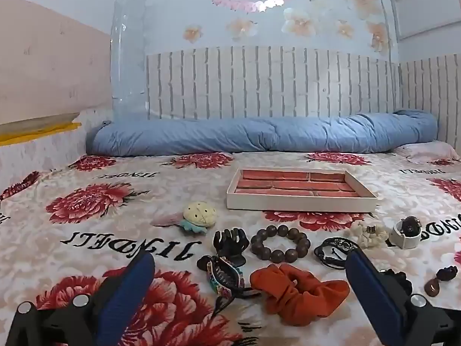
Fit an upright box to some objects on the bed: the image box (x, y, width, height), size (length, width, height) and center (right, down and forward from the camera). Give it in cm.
orange scrunchie: [250, 264, 100, 62], [8.3, 6.4, 4.4], [6.9, 12.4, 20.4] cm

